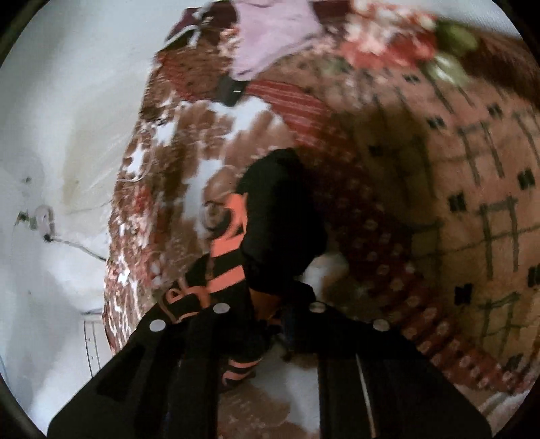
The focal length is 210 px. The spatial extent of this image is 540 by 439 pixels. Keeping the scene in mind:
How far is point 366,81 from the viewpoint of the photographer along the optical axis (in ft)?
0.51

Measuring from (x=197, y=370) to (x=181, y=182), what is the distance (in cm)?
37.3

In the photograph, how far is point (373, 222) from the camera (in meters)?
0.14

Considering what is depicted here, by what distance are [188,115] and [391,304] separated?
469 mm

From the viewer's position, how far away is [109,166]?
578 millimetres

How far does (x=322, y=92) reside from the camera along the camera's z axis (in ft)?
0.63

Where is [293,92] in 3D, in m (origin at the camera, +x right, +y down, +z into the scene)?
(0.030, -0.156, 0.223)

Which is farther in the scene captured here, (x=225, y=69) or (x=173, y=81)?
(x=173, y=81)

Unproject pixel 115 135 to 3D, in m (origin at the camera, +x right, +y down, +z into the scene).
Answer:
(-0.525, -0.280, 0.517)

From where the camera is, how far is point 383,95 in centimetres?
14.1

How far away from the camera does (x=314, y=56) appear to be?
0.668 ft

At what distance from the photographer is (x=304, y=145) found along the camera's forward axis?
7.80 inches

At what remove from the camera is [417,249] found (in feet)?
0.35

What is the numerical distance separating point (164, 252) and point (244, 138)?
27.6 cm

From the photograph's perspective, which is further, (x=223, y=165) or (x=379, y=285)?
(x=223, y=165)

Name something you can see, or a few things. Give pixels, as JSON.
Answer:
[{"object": "white wall", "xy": [60, 135]}, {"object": "brown checked blanket", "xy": [472, 162]}]

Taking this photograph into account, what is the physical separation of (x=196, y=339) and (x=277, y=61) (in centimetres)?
32.9

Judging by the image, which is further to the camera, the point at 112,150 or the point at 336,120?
the point at 112,150
